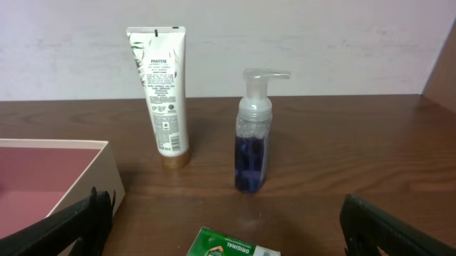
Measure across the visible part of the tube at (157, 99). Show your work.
Real span ≈ 20.4 cm
Edge pixels: (155, 27), (160, 162)
Span in pixels = √((160 - 155)² + (162 - 27)²) = 135 px
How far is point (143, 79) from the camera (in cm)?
31.0
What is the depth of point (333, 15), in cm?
51.7
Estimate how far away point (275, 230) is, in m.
0.276
